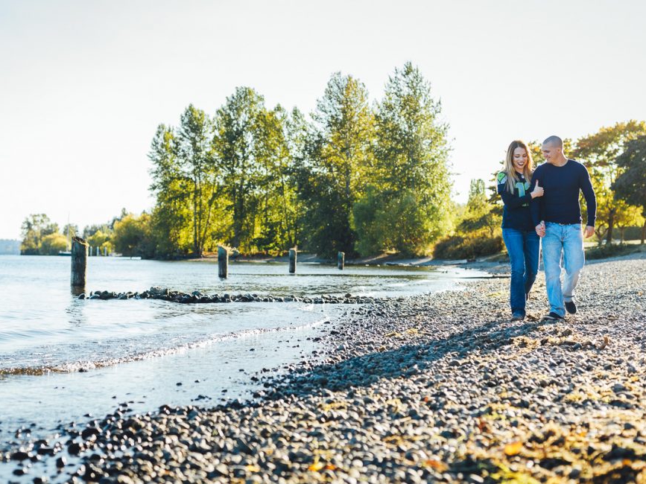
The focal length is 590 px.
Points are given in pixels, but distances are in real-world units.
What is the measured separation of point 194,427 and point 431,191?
50.8 meters

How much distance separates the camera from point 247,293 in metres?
20.2

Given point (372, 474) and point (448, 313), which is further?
point (448, 313)

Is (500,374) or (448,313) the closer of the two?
(500,374)

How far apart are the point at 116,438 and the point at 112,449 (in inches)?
8.5

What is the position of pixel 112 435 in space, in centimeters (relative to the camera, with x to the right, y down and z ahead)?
(-171, 158, 481)

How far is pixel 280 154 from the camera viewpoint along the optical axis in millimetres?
71287

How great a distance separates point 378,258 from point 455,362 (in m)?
51.6

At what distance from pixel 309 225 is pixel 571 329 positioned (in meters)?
53.2

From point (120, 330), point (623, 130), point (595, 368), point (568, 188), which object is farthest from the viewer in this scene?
point (623, 130)

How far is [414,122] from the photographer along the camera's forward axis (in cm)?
5536

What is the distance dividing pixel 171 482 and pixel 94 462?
87 cm

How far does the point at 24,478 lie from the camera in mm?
4078

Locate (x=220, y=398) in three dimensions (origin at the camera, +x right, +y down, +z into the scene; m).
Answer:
(-1.05, 1.62, 6.12)

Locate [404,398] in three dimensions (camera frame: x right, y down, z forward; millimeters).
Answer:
(730, 1399, 5324)

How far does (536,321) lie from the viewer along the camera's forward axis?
9.19 metres

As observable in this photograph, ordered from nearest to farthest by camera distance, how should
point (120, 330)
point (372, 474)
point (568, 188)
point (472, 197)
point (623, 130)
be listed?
point (372, 474) → point (568, 188) → point (120, 330) → point (623, 130) → point (472, 197)

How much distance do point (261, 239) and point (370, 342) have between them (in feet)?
223

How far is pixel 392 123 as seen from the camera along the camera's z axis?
55.8 meters

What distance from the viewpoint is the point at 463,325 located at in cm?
991

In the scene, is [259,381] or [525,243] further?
[525,243]

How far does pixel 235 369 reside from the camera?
7722mm

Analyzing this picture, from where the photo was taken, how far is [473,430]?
423cm
